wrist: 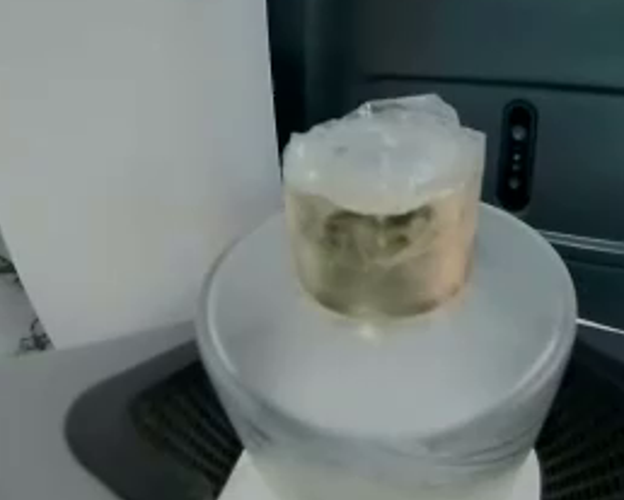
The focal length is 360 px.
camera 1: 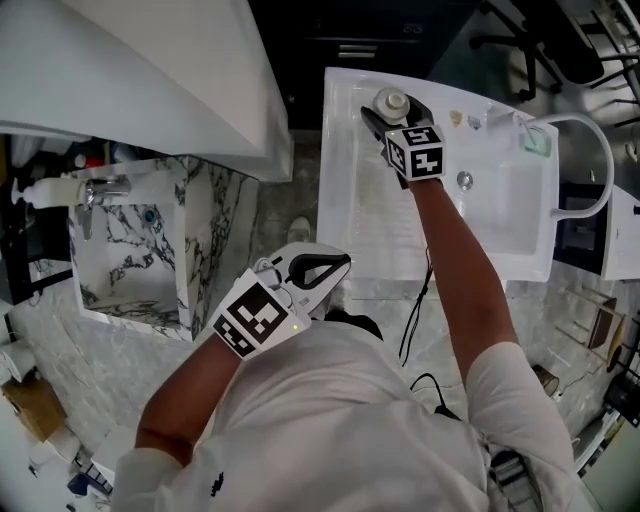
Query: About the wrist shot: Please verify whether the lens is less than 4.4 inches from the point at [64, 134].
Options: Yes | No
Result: No
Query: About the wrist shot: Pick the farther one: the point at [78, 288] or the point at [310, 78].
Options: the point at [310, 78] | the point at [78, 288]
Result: the point at [310, 78]
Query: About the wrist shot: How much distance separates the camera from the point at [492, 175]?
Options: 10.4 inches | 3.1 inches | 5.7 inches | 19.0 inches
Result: 10.4 inches
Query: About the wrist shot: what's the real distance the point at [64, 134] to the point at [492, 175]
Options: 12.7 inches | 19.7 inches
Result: 12.7 inches
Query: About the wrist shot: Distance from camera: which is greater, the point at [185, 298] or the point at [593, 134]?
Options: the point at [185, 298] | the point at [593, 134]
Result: the point at [185, 298]
